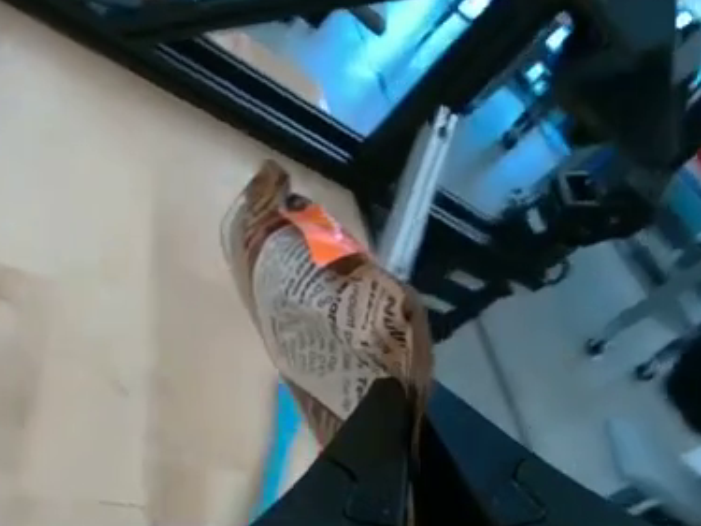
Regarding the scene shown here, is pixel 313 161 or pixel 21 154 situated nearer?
pixel 21 154

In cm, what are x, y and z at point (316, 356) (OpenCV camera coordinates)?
(-0.6, 1.8, 11.4)

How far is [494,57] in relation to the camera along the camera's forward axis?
465mm

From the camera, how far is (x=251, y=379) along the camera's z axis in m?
0.31

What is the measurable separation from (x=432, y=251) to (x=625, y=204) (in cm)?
19.4

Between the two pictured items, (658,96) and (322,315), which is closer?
(322,315)

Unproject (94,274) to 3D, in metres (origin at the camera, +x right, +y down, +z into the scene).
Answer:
(-0.120, 0.005, 0.281)

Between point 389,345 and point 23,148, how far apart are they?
26.9 centimetres

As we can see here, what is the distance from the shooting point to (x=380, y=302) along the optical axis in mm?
106

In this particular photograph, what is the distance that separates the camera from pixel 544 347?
2.82 meters

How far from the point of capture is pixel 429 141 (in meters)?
0.49

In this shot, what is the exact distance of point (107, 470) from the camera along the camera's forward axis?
8.82 inches

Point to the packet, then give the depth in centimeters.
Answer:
(324, 309), 11.2 centimeters

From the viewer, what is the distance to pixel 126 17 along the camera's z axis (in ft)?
1.29

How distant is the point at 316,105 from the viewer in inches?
22.60

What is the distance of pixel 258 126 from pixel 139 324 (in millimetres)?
232

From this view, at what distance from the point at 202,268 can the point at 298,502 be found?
28.5 cm

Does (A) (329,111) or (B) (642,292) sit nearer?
(A) (329,111)
